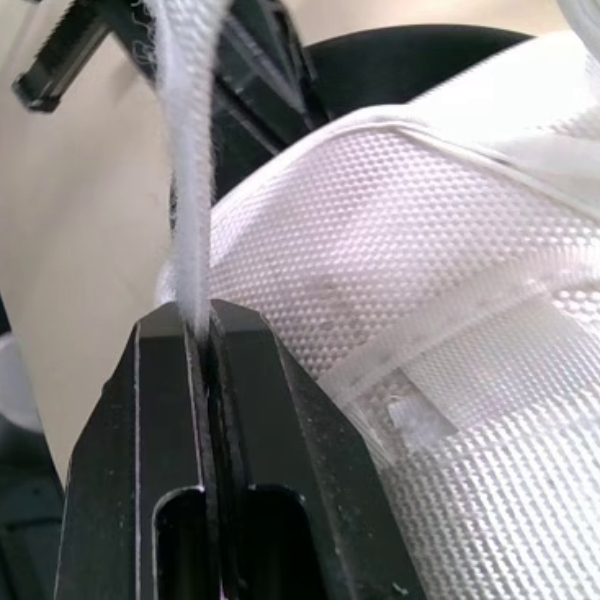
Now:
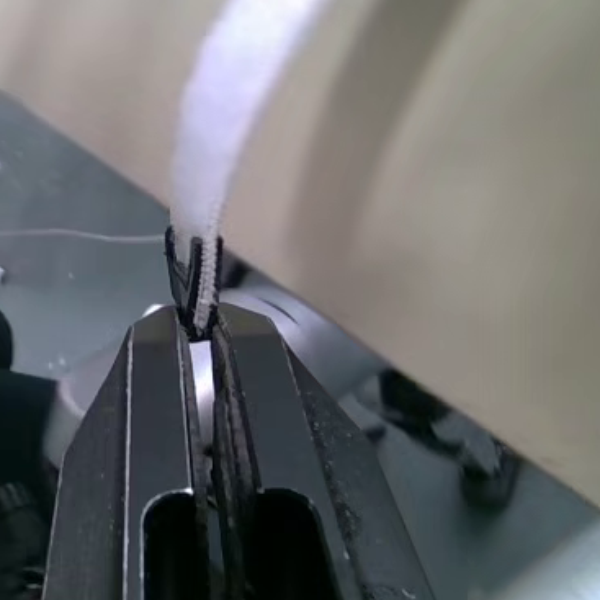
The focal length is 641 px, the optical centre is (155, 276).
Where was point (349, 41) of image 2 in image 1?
hidden
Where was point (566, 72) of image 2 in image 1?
hidden
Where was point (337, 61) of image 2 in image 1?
hidden
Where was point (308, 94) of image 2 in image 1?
hidden
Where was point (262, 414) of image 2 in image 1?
on the gripper
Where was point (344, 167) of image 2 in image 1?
hidden
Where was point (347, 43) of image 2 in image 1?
hidden
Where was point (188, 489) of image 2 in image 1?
on the gripper
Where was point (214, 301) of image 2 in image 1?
on the gripper
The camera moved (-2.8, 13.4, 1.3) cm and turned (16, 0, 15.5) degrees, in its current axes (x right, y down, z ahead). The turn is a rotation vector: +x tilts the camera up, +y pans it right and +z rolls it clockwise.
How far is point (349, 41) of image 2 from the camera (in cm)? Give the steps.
Same point in image 1: hidden, so can't triangulate
Depth by eye ≈ 14.2 cm
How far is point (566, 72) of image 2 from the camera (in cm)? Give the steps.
Same point in image 1: hidden, so can't triangulate
Depth by eye ≈ 10.8 cm
